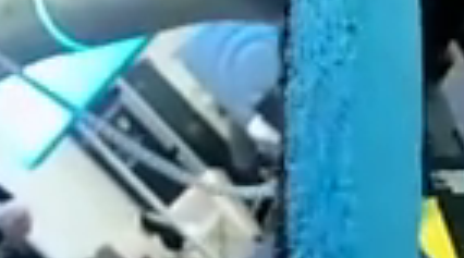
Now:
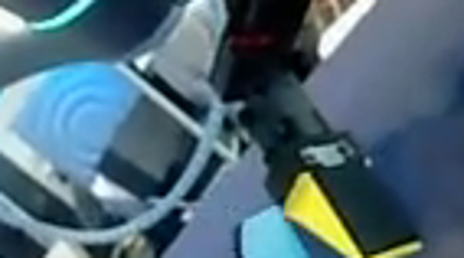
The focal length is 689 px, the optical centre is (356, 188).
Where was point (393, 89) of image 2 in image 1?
out of view
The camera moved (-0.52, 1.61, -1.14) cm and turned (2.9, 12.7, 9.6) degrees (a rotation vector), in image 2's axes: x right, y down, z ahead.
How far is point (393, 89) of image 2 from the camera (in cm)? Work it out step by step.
In image 1: out of view, so can't triangulate
Depth by eye: about 56.5 cm
